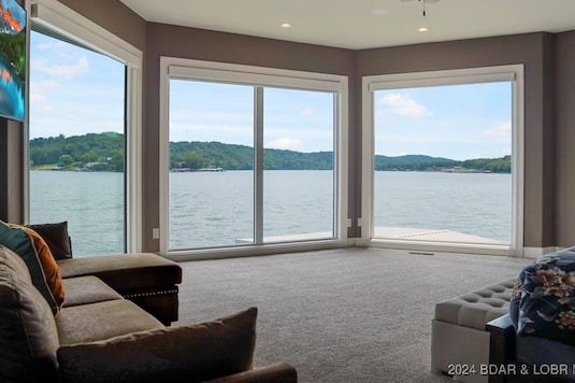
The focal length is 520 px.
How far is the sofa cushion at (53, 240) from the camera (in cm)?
337.9
